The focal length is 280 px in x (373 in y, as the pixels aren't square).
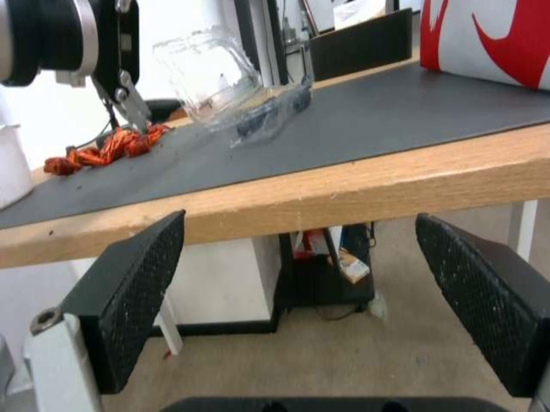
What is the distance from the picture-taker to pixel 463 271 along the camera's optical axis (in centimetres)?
9.0

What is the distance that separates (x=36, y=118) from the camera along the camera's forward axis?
1.035 metres

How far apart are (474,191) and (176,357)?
1.302 metres

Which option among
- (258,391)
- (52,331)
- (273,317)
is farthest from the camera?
(273,317)

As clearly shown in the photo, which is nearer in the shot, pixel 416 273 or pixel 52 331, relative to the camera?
pixel 52 331

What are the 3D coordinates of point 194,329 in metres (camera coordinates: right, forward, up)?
(-0.382, 1.285, -0.423)

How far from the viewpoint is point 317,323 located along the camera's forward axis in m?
1.167

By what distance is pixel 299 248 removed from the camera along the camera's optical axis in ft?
4.690

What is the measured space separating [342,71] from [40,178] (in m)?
0.720

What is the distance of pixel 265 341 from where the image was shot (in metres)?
1.164

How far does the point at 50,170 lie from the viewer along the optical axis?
0.529 meters

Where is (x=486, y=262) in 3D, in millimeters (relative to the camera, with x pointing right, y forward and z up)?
(63, 82, -12)

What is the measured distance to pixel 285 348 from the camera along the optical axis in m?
1.113

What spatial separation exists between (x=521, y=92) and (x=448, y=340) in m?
0.908

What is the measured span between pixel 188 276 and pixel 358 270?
0.756 metres

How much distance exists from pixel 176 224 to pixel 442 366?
1059mm

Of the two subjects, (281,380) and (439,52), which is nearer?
(439,52)

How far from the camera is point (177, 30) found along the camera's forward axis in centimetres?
84.7

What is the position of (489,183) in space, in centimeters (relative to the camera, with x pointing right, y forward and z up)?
(13.8, 17.7, 1.2)

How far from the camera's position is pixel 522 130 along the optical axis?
0.201m

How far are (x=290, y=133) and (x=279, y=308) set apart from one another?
0.987m

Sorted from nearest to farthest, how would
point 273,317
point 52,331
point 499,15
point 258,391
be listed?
point 52,331, point 499,15, point 258,391, point 273,317

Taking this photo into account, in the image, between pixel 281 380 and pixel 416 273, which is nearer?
pixel 281 380
